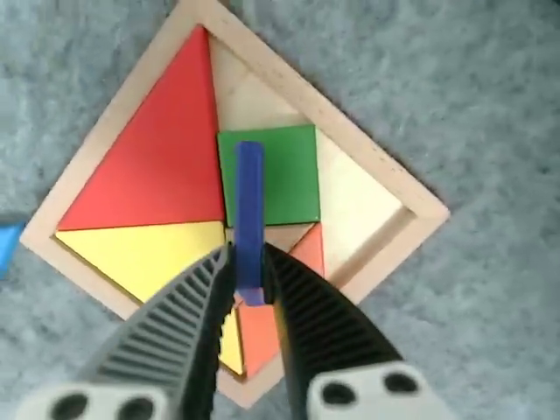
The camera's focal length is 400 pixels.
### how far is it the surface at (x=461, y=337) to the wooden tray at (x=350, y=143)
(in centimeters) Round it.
approx. 10cm

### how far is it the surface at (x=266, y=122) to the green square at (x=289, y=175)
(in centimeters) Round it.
approx. 2cm

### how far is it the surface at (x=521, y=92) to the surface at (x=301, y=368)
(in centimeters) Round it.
approx. 12cm

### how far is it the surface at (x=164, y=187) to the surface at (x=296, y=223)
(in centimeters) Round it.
approx. 5cm

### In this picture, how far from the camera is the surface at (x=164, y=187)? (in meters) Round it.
approx. 0.15m

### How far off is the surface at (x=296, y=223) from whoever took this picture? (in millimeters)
approx. 147mm

